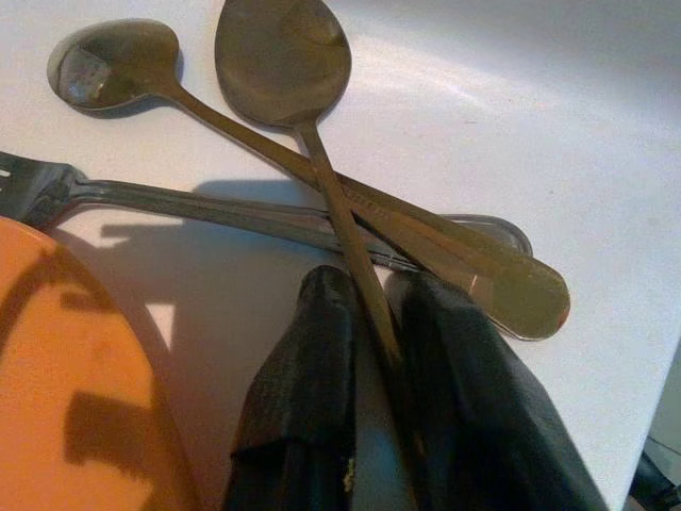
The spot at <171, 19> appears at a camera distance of 13.5 centimetres.
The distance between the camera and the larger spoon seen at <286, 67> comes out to 12.3 centimetres.
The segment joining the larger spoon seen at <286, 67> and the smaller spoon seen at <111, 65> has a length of 5.4 centimetres.
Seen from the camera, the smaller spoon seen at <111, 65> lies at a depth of 13.0 centimetres.
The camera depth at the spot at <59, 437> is 9.3 centimetres.
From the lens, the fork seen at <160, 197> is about 11.6 centimetres away.
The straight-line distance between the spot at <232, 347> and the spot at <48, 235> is 6.0 centimetres.
